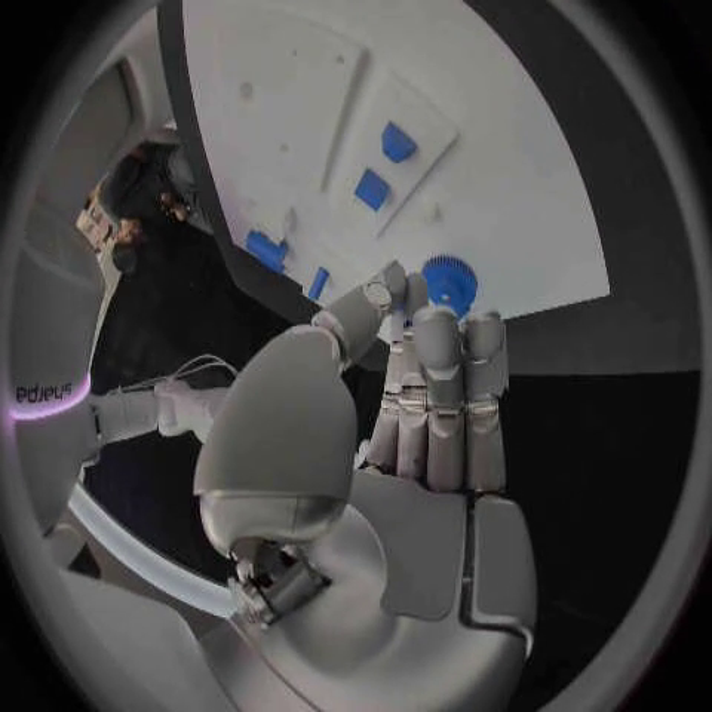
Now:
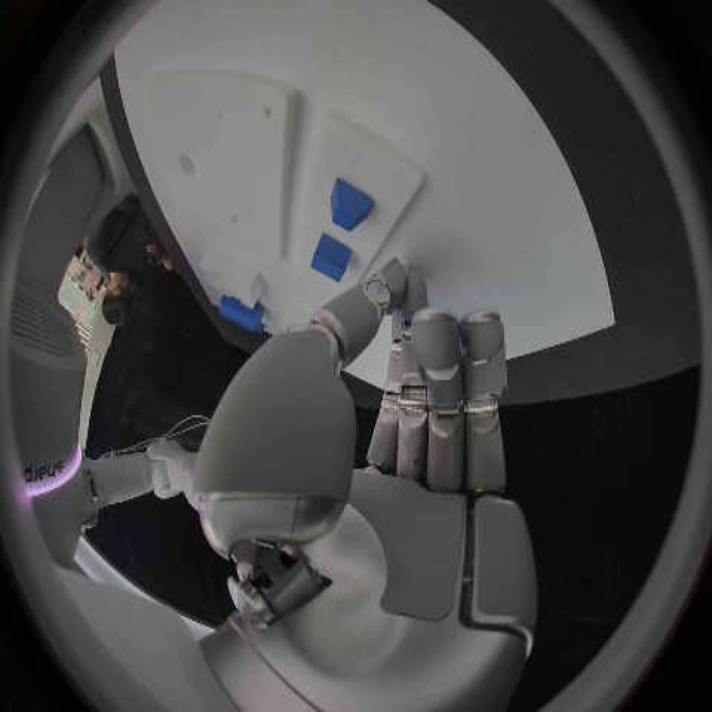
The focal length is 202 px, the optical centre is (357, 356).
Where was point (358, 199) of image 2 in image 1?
[404, 141]
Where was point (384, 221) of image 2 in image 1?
[422, 164]
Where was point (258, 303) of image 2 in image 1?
[284, 241]
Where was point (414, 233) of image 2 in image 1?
[444, 180]
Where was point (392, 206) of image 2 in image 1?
[429, 153]
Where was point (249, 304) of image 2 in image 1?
[276, 241]
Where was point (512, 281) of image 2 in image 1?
[522, 234]
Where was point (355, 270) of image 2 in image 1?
[390, 206]
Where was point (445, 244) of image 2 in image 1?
[469, 192]
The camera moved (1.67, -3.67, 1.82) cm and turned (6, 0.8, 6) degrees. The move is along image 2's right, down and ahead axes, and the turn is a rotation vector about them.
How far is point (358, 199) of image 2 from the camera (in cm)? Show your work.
Same point in image 1: (404, 141)
Lens distortion: too large to triangulate
Estimated depth ≈ 8.9 cm
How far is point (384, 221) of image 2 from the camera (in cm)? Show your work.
Same point in image 1: (422, 164)
Lens distortion: too large to triangulate
Estimated depth ≈ 10.2 cm
